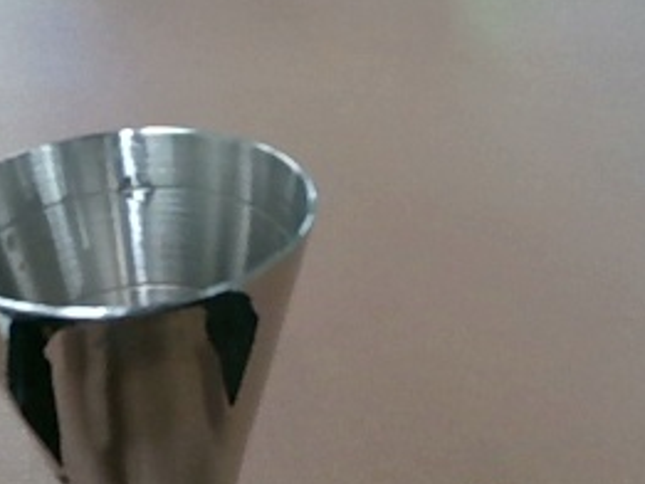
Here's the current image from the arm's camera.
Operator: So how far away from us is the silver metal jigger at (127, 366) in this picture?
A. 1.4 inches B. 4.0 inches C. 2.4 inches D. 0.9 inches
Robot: B. 4.0 inches
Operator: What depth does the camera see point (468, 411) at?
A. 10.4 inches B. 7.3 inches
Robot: A. 10.4 inches
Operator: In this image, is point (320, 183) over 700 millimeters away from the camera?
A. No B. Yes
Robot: A. No
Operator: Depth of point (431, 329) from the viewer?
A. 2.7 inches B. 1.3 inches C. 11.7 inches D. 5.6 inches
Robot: C. 11.7 inches
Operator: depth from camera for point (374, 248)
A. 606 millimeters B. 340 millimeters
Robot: B. 340 millimeters
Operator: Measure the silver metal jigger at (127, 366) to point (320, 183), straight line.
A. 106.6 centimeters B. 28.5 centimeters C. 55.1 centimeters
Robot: B. 28.5 centimeters
